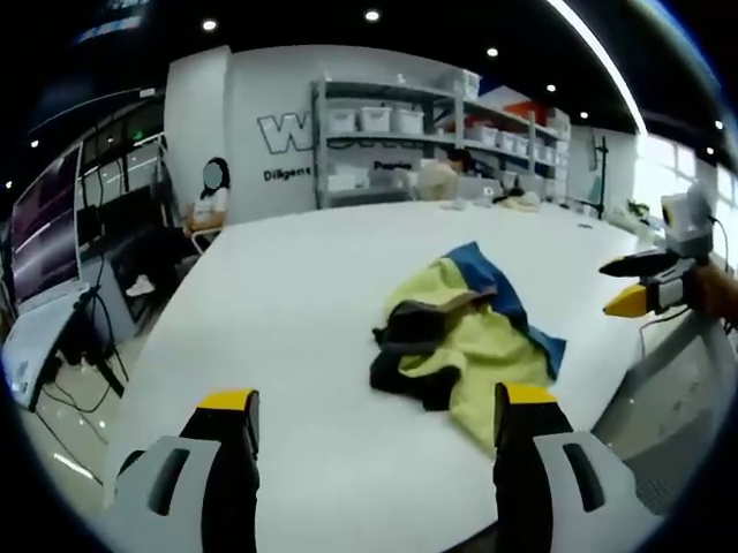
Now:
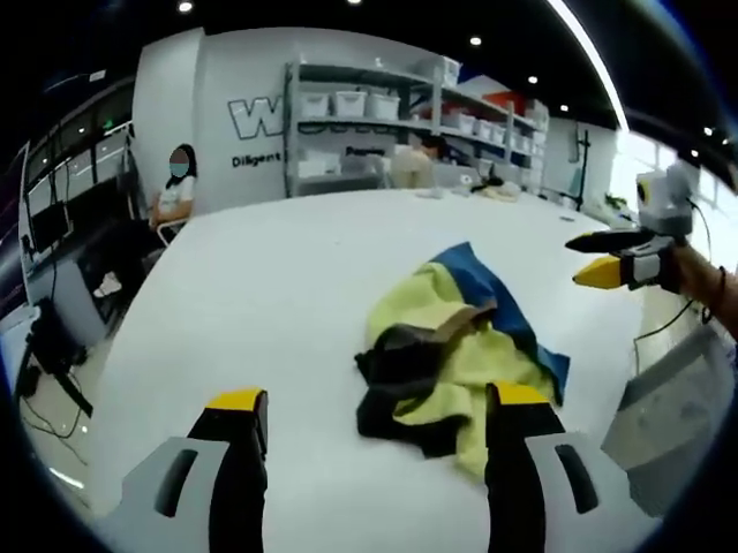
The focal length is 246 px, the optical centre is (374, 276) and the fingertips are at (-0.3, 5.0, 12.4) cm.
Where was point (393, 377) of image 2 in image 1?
[400, 338]
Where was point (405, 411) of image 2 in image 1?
[409, 367]
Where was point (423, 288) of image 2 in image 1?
[432, 277]
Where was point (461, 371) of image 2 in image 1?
[460, 342]
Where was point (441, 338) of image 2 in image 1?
[442, 309]
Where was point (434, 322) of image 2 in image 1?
[438, 300]
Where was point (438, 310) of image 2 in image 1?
[444, 294]
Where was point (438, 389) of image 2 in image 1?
[438, 352]
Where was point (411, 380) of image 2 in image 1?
[415, 342]
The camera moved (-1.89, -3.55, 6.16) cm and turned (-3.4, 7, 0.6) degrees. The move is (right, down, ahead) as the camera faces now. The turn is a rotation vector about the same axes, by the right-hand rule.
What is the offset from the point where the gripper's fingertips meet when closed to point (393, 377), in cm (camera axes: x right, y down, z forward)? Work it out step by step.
Match in image 1: (400, 338)
Lens distortion: too large to triangulate
Depth ≈ 19.6 cm
Right of the camera ≈ 1.6 cm
Down from the camera ≈ 8.6 cm
Offset = (right, down, depth) - fingertips = (1.6, 8.6, 19.6) - (-0.3, 5.0, 12.4) = (1.9, 3.6, 7.2) cm
Is that point where the fingertips would close? no
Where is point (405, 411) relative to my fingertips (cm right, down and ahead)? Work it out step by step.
Match in image 1: (409, 367)
Lens distortion: too large to triangulate
Depth ≈ 18.3 cm
Right of the camera ≈ 2.6 cm
Down from the camera ≈ 11.4 cm
Offset = (right, down, depth) - fingertips = (2.6, 11.4, 18.3) - (-0.3, 5.0, 12.4) = (2.9, 6.4, 5.9) cm
Is that point where the fingertips would close? no
